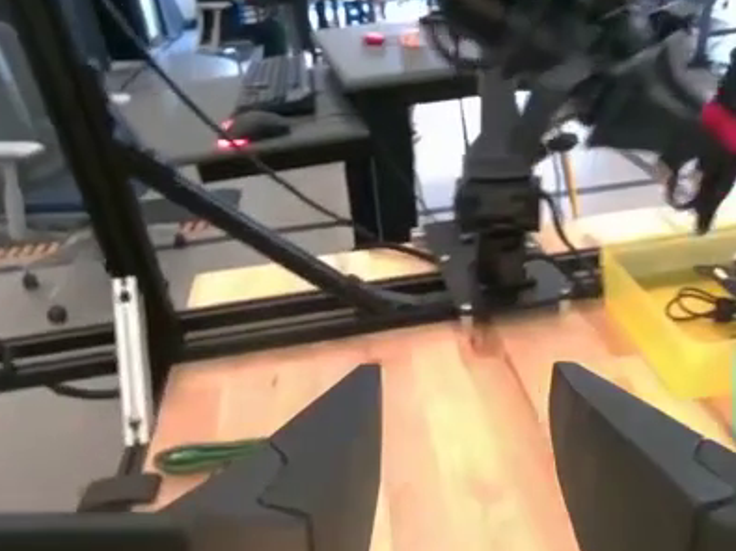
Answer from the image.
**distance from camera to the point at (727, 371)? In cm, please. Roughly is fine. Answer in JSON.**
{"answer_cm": 46}

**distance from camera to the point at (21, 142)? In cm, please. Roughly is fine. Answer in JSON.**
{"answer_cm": 218}

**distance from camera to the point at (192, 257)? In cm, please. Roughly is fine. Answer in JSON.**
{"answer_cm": 270}

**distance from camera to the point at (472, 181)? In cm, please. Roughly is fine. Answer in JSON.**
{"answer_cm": 58}

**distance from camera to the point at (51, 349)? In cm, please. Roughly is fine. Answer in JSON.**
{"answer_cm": 66}

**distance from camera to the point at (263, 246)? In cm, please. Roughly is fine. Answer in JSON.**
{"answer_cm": 58}

